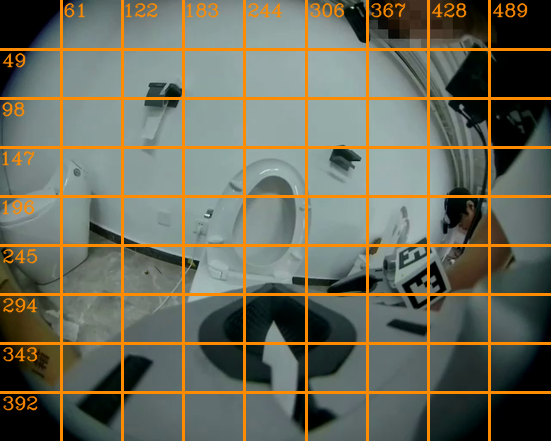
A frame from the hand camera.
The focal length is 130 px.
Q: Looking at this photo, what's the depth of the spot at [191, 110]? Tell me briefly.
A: Estimated at 50.8 cm.
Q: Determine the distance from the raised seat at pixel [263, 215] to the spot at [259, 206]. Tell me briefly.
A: It comes to 3.8 cm.
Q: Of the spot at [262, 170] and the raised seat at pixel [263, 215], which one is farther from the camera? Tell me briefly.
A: Looks like the raised seat at pixel [263, 215].
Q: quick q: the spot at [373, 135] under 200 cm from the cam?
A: Yes.
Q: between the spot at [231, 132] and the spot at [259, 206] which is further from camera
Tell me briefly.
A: That would be the spot at [231, 132].
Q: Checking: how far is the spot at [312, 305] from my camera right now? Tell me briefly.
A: About 7.0 cm.
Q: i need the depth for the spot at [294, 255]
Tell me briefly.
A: I'd say 47.5 cm.
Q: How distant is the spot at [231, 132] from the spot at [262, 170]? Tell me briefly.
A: Looks like 41.1 cm.
